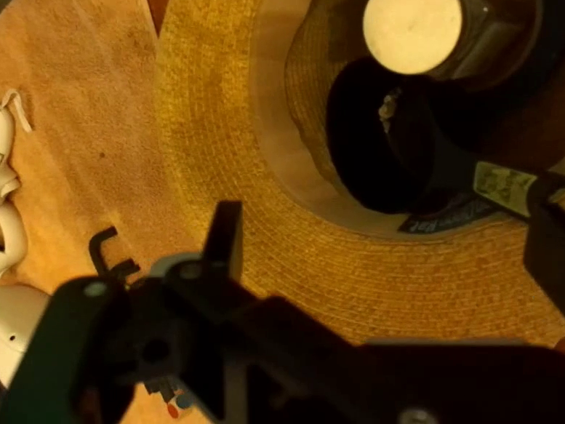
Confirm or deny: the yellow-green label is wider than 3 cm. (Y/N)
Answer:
N
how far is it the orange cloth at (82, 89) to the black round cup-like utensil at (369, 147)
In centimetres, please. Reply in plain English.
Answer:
Roughly 34.1 cm.
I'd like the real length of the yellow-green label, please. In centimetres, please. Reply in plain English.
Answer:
I'd say 2.3 cm.
